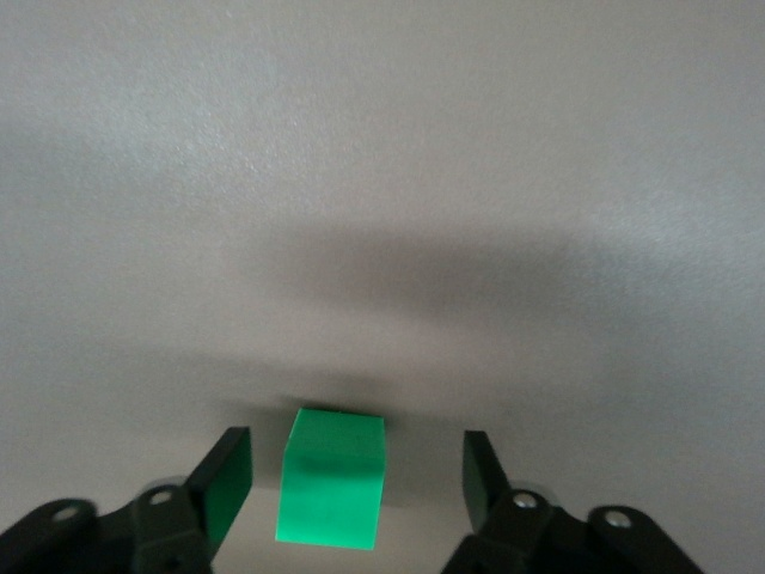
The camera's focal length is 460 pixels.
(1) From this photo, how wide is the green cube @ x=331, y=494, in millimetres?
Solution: 32 millimetres, roughly.
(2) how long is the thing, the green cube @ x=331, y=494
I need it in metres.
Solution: 0.047 metres or so.
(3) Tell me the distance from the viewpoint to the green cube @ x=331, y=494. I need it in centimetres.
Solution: Its depth is about 14.6 centimetres.
